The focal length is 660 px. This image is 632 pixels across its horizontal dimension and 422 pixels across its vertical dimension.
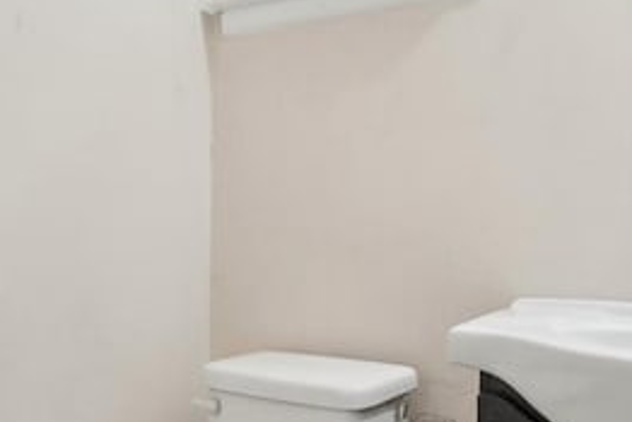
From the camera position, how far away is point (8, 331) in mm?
1159

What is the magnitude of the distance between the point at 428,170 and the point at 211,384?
55 centimetres

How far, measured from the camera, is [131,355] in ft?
4.40

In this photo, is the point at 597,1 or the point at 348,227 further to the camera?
the point at 348,227

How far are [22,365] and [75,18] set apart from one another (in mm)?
625

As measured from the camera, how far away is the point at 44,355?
1.20 m

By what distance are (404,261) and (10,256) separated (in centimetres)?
68

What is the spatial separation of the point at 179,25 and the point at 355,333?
2.47 ft

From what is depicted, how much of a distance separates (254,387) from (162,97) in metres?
0.65

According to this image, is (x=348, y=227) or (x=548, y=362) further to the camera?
(x=348, y=227)

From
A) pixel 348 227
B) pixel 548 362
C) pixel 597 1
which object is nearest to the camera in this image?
pixel 548 362

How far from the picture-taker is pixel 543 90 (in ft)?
3.58

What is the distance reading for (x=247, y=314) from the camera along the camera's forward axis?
4.76 ft

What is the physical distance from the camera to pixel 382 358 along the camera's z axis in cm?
123

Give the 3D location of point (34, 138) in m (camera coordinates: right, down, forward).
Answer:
(-0.48, -0.12, 1.20)

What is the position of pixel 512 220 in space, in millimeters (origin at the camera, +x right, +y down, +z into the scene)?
(343, 20, 1104)

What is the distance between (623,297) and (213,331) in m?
0.90

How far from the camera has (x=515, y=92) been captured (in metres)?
1.12

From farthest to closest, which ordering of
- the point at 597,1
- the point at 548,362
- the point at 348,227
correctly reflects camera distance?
the point at 348,227 > the point at 597,1 > the point at 548,362

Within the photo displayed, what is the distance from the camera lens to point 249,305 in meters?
1.44

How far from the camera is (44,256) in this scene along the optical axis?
3.98 ft

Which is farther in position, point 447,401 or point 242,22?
point 242,22

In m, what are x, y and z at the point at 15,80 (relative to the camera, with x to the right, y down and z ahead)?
(-0.49, -0.21, 1.18)
